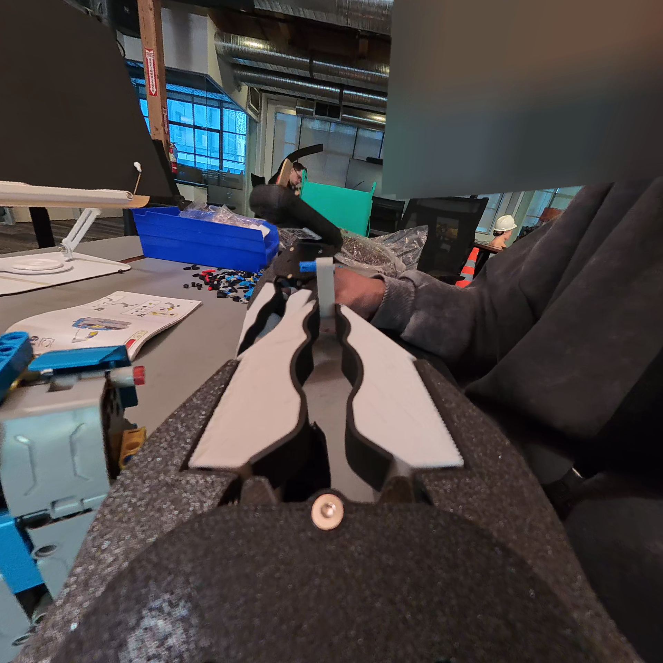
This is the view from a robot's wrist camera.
### Has the table at (186,344) got more than 20 inches of space between it and the camera? True or false?
false

### Which object has the greater depth, pixel (16,42) or the blue bin at (204,240)?
the blue bin at (204,240)

### How far back is pixel (205,260) relative to the open instruction booklet at (118,315), as seen by the camera?
approx. 11.3 inches

### Estimate the camera's range to the flat grey beam at (325,287).
approx. 5.3 inches

### What's the camera's distance to the dark grey sleeve at (448,315)?
approx. 15.1 inches

### depth of pixel (56,299)
approx. 15.4 inches

